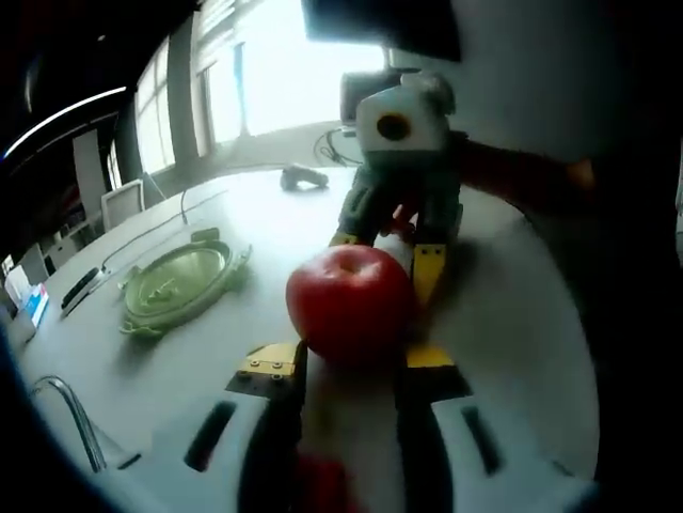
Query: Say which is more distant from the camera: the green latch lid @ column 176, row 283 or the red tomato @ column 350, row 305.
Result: the green latch lid
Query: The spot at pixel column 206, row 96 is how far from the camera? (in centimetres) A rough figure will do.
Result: 142 cm
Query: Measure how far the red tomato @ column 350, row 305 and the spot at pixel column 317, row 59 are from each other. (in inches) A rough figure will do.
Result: 57 in
